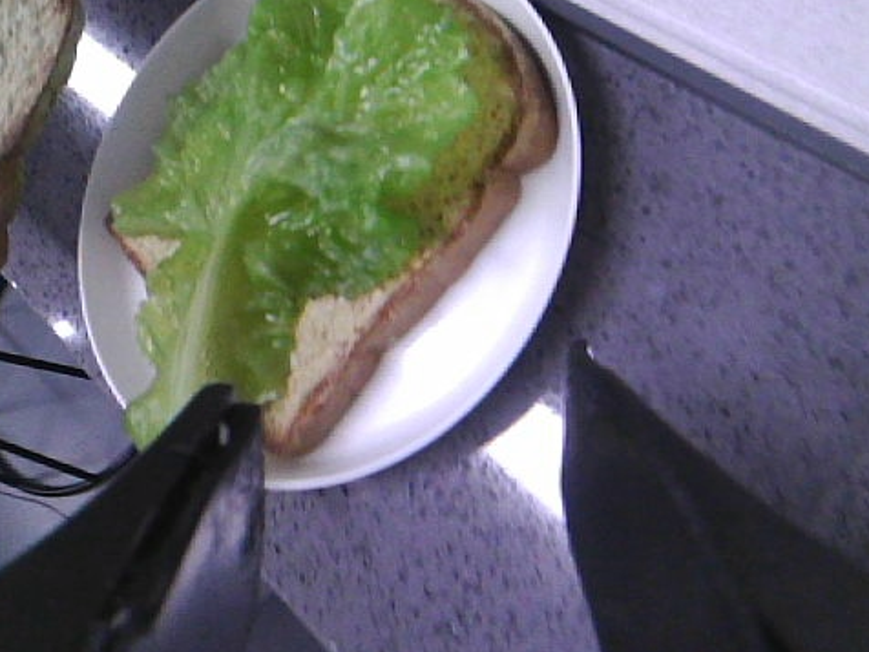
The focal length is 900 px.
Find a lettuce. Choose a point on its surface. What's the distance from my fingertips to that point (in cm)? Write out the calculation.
Where the fingertips would meet: at (411, 444), depth ≈ 11.7 cm
Lettuce: at (314, 159), depth ≈ 25.5 cm
Forward = object depth - fingertip depth = 25.5 - 11.7 = 13.8 cm
Right of the fingertips ≈ -2.4 cm
Down from the fingertips ≈ -4.3 cm
Distance = √(forward² + right² + down²) = √(13.8² + (-2.4)² + (-4.3)²) = 14.7 cm
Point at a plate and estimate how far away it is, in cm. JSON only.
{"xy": [444, 366], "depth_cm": 26.2}
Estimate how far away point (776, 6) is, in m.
0.247
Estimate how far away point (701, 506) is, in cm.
8.0
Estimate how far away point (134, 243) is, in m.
0.312
